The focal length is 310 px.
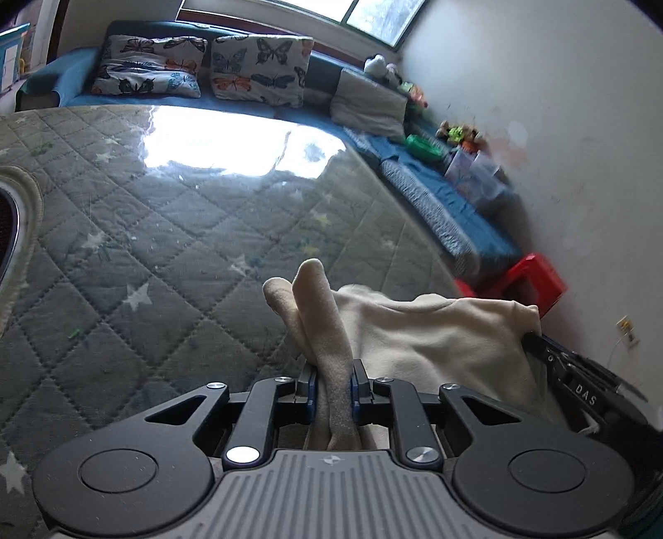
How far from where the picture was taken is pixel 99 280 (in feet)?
0.565

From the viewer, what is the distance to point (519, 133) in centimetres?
159.7

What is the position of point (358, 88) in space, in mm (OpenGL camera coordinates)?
(167, 1388, -1763)

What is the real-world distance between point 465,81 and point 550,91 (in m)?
0.745

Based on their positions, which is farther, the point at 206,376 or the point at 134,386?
the point at 206,376

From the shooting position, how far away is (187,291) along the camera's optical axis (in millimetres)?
203

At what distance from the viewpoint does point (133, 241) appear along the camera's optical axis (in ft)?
0.679

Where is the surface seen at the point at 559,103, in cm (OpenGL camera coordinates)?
(144.6, 120.9, -128.1)

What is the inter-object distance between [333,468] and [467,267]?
139.6 centimetres

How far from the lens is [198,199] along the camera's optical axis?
273mm

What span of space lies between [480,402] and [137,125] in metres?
0.473

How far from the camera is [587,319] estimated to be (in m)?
1.349

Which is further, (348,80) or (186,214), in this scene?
(348,80)

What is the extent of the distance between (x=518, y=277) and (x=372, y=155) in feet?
3.371

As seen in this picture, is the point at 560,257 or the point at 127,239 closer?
the point at 127,239

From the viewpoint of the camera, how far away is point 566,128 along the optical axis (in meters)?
1.294

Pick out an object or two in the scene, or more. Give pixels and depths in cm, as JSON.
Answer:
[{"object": "cream garment", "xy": [435, 332], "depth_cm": 22.1}, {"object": "quilted grey table cover", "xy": [166, 232], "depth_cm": 23.0}]

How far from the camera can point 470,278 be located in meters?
1.374
